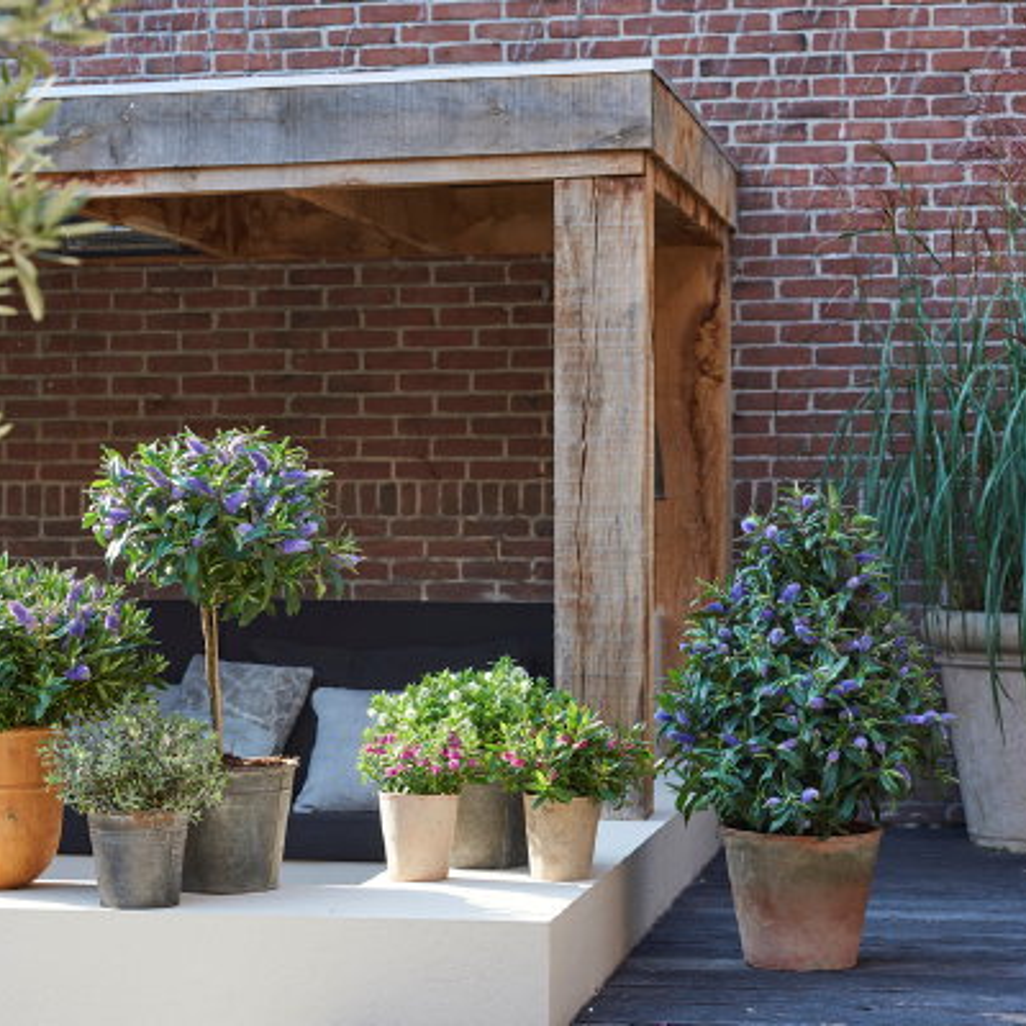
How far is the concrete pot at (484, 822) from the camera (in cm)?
485.2
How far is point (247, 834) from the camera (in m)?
4.473
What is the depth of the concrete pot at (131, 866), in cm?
432.4
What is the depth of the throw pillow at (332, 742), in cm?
605.9
